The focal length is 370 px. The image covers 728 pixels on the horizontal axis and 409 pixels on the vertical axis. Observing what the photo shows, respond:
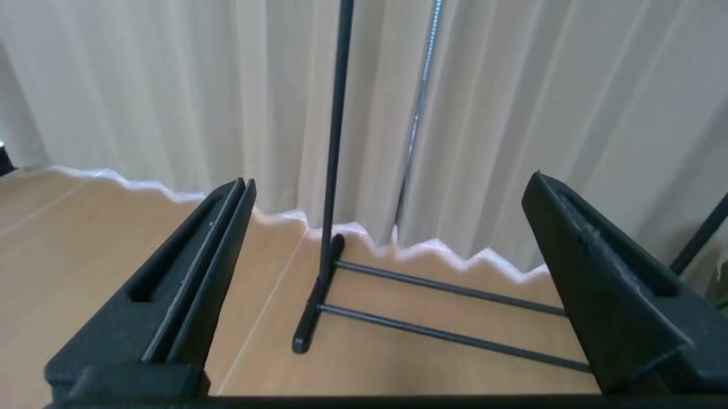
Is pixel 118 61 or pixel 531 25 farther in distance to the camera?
pixel 118 61

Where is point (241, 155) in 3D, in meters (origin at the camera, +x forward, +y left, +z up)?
(1.183, 0.392, 0.155)

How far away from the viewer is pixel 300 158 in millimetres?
1126

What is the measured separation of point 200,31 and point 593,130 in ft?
3.252

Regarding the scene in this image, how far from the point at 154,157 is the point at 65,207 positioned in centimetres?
33.5

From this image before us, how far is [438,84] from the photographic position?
35.18 inches

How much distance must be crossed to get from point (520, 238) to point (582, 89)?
0.443 metres

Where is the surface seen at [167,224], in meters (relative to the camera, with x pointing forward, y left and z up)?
(1.196, 0.637, -0.067)

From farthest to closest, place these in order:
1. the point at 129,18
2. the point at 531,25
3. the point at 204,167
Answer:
1. the point at 204,167
2. the point at 129,18
3. the point at 531,25

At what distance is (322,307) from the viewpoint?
976 millimetres

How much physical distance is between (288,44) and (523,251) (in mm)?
873

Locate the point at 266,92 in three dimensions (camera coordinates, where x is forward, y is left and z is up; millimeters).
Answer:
(990, 261, 296)

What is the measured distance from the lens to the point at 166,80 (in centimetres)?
104.3

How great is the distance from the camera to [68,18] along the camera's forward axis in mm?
1006

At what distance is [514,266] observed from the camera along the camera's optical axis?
45.41 inches

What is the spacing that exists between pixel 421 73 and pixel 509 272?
670mm

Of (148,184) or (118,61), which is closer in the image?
(118,61)

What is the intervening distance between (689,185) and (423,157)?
0.642 m

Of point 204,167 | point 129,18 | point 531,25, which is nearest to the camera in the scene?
point 531,25

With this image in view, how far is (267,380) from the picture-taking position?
2.704 feet

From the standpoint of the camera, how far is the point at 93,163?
1320 mm

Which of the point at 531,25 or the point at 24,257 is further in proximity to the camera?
the point at 24,257

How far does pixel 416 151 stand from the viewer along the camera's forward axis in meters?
1.008
